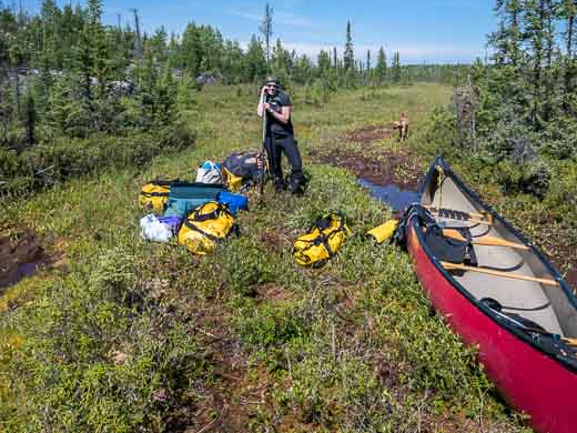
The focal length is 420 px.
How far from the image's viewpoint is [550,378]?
3287 mm

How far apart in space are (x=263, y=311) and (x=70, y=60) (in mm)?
28789

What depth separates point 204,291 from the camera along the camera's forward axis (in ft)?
18.3

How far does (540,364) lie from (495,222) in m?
3.96

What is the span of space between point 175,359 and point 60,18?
7392 cm

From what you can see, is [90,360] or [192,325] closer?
[90,360]

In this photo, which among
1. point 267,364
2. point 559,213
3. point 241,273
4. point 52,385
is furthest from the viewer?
point 559,213

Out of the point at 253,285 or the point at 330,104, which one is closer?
the point at 253,285

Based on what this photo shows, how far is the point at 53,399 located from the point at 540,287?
17.7ft

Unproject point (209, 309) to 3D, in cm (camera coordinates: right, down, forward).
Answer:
(-99, 115, 537)

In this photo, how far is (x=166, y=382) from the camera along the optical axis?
156 inches

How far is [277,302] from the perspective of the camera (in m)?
5.47

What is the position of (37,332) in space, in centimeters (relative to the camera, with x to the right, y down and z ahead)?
(-278, 128, 481)

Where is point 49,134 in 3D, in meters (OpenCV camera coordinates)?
(-10.09, -3.47, 17.96)

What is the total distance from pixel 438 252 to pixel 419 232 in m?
0.41

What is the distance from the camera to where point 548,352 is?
128 inches

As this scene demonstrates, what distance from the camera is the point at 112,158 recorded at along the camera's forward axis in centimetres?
1398

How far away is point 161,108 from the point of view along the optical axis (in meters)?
20.5

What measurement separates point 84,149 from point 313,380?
12706mm

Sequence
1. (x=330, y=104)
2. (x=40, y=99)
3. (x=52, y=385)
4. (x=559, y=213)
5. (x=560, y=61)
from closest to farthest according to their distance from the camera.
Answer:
(x=52, y=385) → (x=559, y=213) → (x=560, y=61) → (x=40, y=99) → (x=330, y=104)

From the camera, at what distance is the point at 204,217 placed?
6892 millimetres

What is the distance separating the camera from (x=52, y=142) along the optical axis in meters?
15.8

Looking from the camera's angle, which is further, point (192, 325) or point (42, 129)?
point (42, 129)
